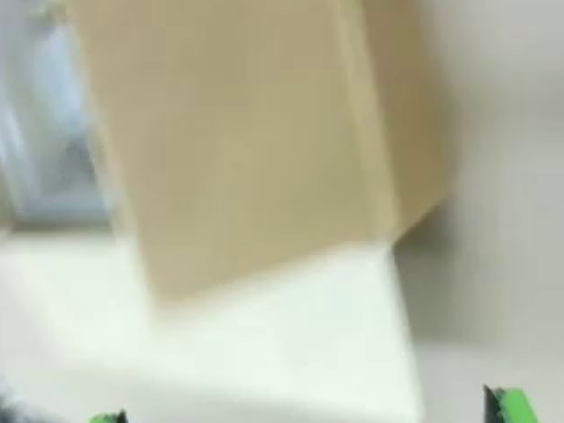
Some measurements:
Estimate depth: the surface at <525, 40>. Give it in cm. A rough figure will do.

The camera is 34 cm from the surface at <525, 40>.

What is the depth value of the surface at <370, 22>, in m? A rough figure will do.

0.31 m or so.

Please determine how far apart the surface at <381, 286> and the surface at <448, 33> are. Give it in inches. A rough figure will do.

Roughly 6 in in a straight line.

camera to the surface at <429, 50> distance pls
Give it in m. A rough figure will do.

0.37 m or so.

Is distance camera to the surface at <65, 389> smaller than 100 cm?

yep

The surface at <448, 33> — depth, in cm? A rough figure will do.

About 36 cm.

